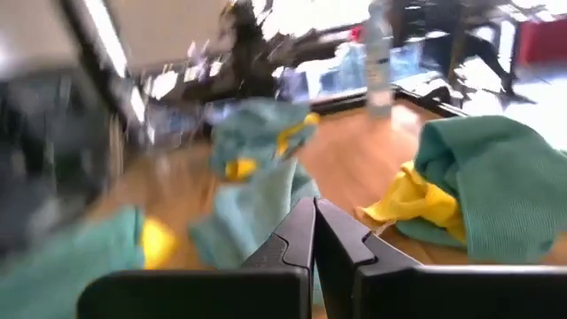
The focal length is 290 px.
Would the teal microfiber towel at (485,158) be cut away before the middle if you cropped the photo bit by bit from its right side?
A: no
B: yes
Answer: B
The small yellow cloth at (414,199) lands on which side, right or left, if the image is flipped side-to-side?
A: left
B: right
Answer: A
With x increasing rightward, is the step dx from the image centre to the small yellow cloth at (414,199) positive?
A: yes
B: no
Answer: A
